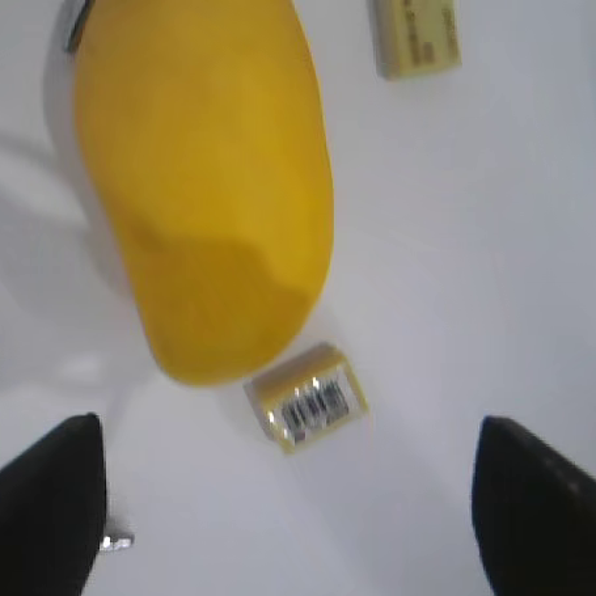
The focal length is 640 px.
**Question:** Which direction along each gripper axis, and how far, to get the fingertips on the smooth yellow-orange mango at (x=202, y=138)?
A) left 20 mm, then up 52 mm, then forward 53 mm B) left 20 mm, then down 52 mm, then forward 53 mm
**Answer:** A)

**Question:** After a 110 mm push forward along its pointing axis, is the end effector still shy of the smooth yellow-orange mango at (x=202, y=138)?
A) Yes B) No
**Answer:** B)

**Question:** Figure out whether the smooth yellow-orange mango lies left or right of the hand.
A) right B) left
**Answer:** B)

